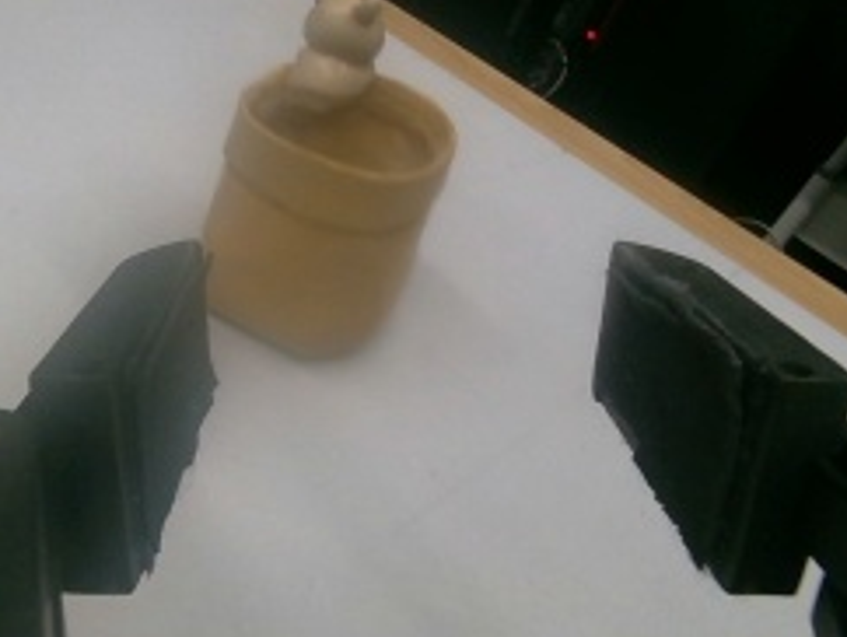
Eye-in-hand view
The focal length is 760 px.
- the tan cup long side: 88 millimetres
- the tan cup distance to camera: 211 millimetres
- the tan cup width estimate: 62 millimetres
